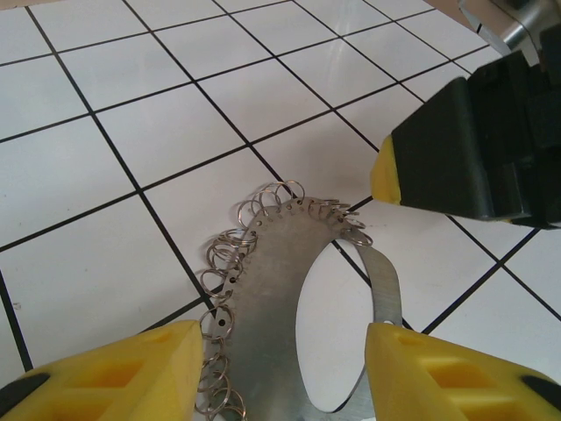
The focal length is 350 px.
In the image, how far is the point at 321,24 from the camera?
43.8cm

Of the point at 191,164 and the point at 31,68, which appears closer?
the point at 191,164

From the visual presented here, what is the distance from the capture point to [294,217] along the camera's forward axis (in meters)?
0.267

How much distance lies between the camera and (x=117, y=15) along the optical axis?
15.49 inches

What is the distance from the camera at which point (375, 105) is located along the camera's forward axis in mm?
358

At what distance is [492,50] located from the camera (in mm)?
456

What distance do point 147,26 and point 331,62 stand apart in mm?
213

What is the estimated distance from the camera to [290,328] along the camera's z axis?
8.57 inches

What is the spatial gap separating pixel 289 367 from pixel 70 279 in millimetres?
148

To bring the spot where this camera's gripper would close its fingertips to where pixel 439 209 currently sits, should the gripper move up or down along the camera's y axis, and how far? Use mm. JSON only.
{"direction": "up", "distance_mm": 36}

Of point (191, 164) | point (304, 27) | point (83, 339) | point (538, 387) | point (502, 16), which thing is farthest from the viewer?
point (304, 27)

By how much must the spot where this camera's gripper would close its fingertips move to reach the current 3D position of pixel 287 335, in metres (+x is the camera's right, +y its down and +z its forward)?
(0.004, 0.042, 0.121)

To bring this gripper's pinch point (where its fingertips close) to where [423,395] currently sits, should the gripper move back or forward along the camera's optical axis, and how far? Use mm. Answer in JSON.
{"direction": "back", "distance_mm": 34}

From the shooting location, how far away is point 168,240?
0.243 m

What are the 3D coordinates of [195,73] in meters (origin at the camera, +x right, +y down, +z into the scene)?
(-0.084, -0.142, 0.352)

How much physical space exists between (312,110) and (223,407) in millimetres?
264

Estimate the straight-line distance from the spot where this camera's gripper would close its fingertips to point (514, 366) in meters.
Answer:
0.052

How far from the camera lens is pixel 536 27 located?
15.6 centimetres

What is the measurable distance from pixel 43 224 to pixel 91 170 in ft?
0.178

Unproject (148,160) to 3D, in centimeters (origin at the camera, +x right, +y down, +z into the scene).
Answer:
(-10.6, -4.3, 28.1)

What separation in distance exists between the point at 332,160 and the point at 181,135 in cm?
13.3

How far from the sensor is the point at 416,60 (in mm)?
418

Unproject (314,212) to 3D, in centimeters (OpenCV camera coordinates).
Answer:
(2.8, 0.0, 27.1)

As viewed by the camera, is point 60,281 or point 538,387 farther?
point 60,281

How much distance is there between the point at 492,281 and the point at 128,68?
1.229ft

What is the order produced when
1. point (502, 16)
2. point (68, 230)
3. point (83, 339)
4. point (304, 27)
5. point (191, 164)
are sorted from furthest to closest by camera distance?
point (304, 27), point (191, 164), point (68, 230), point (83, 339), point (502, 16)

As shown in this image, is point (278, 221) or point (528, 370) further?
point (278, 221)
